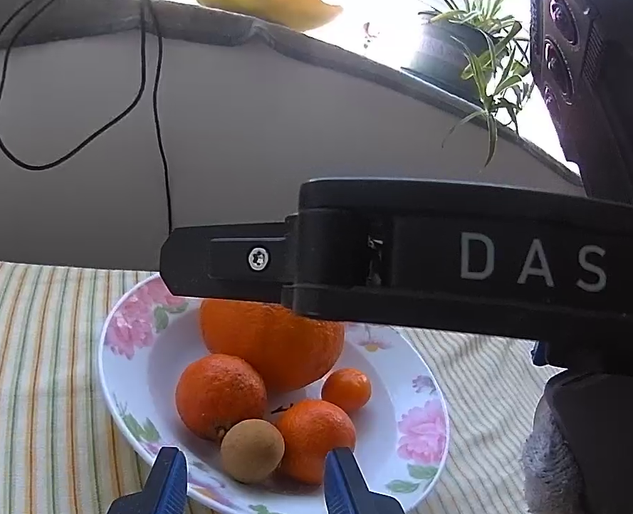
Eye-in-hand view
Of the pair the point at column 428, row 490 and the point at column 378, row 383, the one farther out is the point at column 378, row 383.
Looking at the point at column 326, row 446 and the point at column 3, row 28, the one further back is the point at column 3, row 28.
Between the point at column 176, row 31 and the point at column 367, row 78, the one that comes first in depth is the point at column 176, row 31.
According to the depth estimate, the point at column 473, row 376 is 12.6 in from the camera.
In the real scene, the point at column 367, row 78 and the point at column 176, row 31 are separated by 8.5 in, point to point.
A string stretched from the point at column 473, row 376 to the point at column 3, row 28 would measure 20.3 in.
